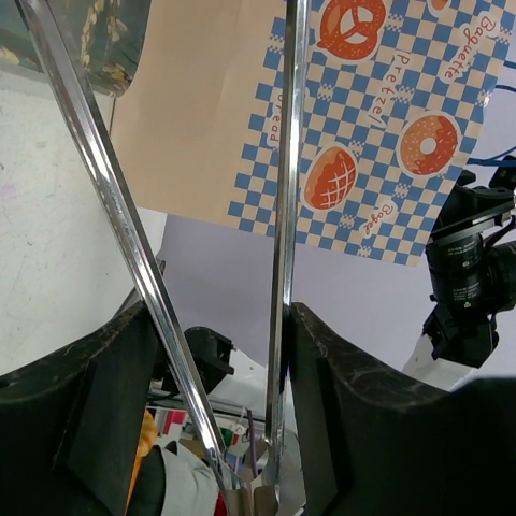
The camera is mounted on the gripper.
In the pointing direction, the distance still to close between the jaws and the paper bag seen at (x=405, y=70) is 9 in.
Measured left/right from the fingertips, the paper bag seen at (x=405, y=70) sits 5 in to the right.
